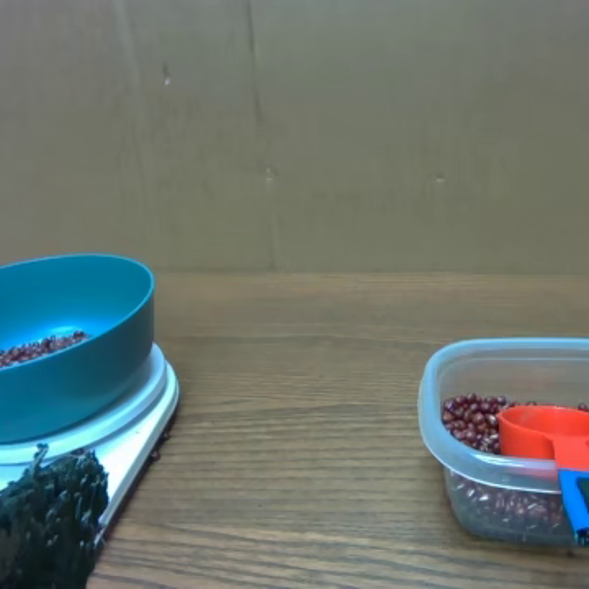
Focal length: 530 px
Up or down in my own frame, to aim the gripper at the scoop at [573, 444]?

Down.

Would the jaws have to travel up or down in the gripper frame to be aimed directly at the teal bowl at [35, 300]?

Down.

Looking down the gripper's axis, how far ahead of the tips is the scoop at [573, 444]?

13.3 centimetres.

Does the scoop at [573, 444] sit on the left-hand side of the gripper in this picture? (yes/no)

No.

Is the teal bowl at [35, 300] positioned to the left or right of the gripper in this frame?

Left.

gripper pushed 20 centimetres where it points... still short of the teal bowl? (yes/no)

Yes.

